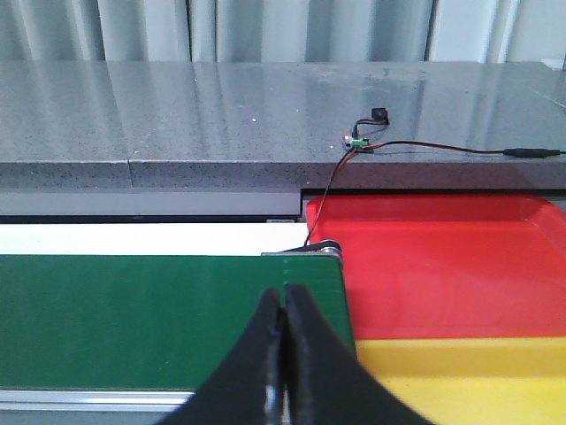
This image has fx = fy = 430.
- If a marble started at the long green conveyor belt at pixel (91, 322) and rolled straight toward the right edge of the photo, would it cross the photo's centre line?
a. no
b. yes
- b
- To drop the red plastic tray at pixel (440, 266) out of the shot soonest, which way should the camera pan, left or right?
a. left
b. right
- a
